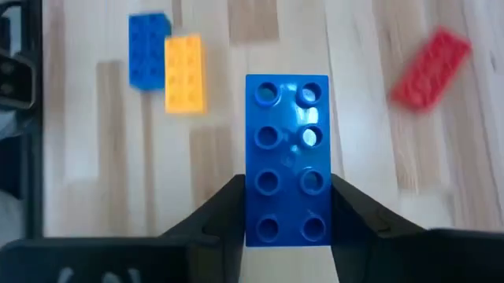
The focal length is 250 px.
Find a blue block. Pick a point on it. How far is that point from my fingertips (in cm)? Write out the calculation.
Where the fingertips would meet: at (279, 185), depth ≈ 10.9 cm
Blue block: at (287, 157), depth ≈ 9.1 cm
Forward = object depth - fingertip depth = 9.1 - 10.9 = -1.8 cm
Right of the fingertips ≈ 0.1 cm
Down from the fingertips ≈ -1.3 cm
Distance = sqrt(forward^2 + right^2 + down^2) = sqrt((-1.8)^2 + 0.1^2 + (-1.3)^2) = 2.2 cm
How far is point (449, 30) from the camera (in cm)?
22.2
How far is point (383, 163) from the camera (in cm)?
21.6
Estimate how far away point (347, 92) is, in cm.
22.3
